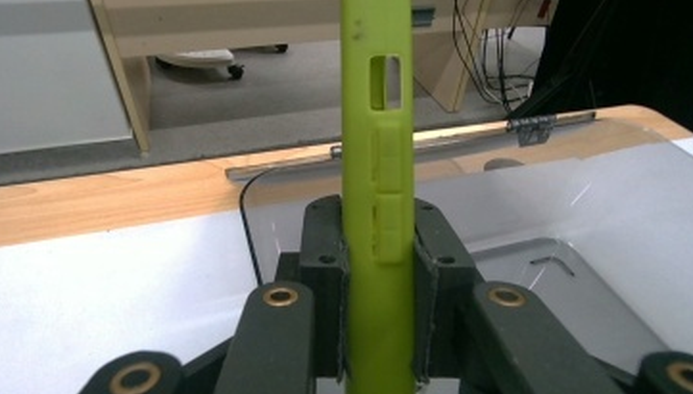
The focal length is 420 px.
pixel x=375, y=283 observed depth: 4 inches
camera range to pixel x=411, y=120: 4 inches
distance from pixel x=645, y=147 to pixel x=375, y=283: 9 inches
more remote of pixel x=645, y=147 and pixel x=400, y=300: Pixel x=645, y=147
